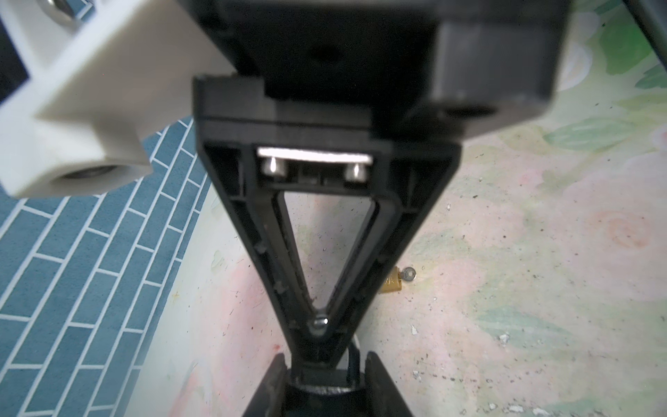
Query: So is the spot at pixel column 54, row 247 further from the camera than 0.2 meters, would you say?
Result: yes
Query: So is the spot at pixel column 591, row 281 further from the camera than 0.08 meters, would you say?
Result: yes
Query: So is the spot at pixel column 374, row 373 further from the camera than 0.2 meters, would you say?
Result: no
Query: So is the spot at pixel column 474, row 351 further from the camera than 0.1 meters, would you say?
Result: yes
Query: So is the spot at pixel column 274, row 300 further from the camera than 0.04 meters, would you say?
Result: yes
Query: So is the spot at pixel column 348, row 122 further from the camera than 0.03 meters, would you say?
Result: yes
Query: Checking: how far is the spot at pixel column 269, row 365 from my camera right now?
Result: about 0.280 meters
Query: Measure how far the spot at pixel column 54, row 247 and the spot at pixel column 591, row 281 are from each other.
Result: about 0.693 meters
